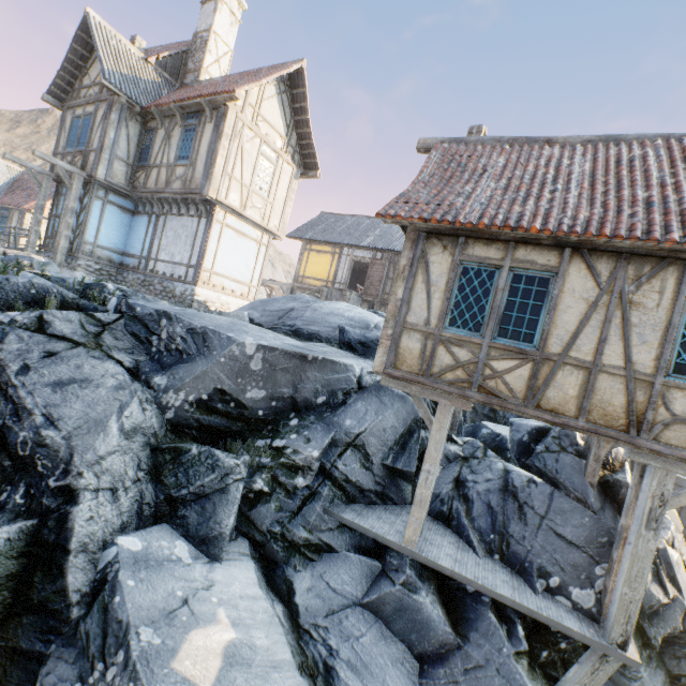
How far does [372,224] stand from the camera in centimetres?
2236

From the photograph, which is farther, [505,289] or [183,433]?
[183,433]

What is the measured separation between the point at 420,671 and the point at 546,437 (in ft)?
19.9

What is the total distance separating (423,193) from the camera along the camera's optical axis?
281 inches

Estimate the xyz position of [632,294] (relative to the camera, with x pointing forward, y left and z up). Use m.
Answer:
(5.35, -4.52, 0.76)

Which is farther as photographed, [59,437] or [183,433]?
[183,433]

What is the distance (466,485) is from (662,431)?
13.6 feet

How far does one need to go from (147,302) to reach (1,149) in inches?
3984

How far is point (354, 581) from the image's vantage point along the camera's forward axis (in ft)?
23.0

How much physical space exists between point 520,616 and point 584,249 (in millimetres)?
6332

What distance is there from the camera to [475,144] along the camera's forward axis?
841 centimetres

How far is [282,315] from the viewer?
9.90 m

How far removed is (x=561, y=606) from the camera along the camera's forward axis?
19.3 feet

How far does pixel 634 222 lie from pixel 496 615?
6923mm

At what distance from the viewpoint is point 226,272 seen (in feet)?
42.4

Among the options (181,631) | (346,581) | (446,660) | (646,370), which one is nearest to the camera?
(181,631)

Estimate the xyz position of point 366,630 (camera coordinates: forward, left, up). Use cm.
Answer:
(636, -43, -534)

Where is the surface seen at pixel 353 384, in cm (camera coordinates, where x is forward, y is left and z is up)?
(795, -24, -96)

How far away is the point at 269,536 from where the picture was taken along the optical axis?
7.03 meters

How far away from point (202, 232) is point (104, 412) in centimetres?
818

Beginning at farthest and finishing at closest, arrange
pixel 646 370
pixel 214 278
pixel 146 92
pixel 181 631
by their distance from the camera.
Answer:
pixel 146 92 > pixel 214 278 > pixel 646 370 > pixel 181 631

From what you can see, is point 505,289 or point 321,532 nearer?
point 505,289

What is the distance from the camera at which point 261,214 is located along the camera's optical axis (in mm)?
13461
